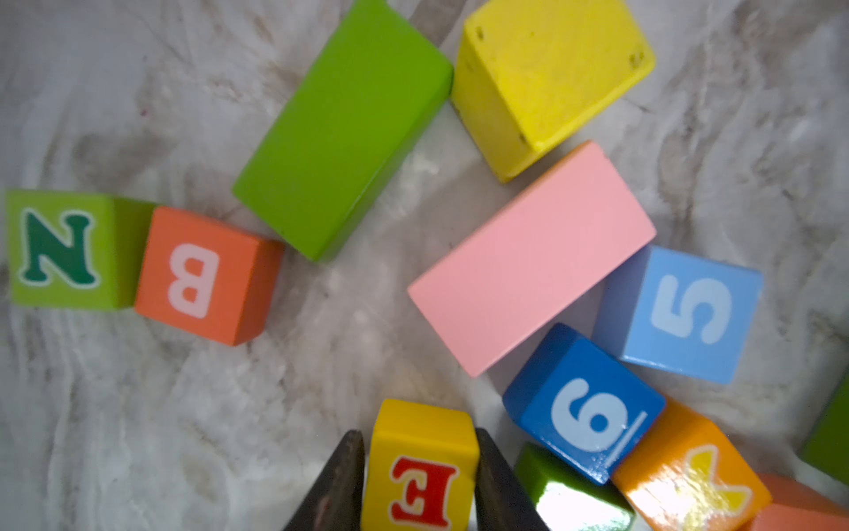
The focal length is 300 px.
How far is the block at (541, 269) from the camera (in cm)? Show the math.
Actual size: about 2.8 cm
Opposite edges: (497, 214), (569, 304)
Size in the image = sqrt((569 - 497)^2 + (304 - 214)^2) = 115 px
Depth = focal length * actual size / size in the image = 300 * 2.8 / 115 = 7.3 cm
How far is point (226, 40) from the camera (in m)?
0.09
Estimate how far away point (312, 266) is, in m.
0.09
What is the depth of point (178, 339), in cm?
9.4
